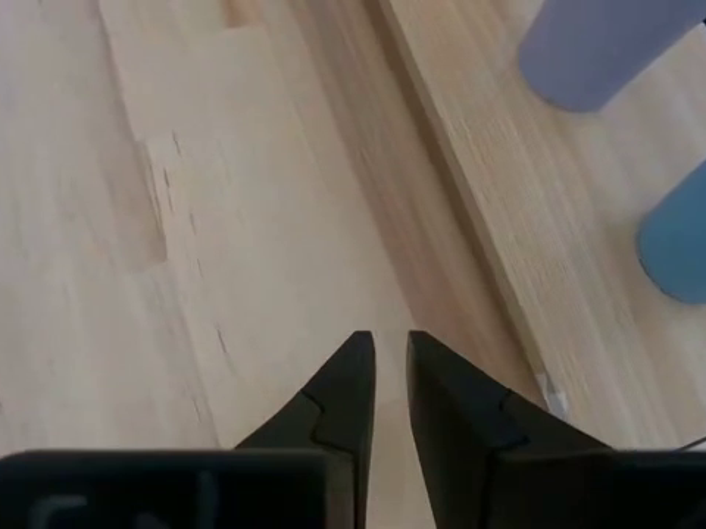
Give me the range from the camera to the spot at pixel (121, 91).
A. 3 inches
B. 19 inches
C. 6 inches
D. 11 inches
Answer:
D. 11 inches
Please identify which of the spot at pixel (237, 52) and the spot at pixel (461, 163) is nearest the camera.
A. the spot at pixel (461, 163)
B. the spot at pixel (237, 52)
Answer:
A. the spot at pixel (461, 163)
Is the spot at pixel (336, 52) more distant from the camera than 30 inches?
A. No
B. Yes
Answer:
A. No
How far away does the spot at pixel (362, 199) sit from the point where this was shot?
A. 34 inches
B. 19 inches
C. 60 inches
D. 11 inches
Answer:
D. 11 inches
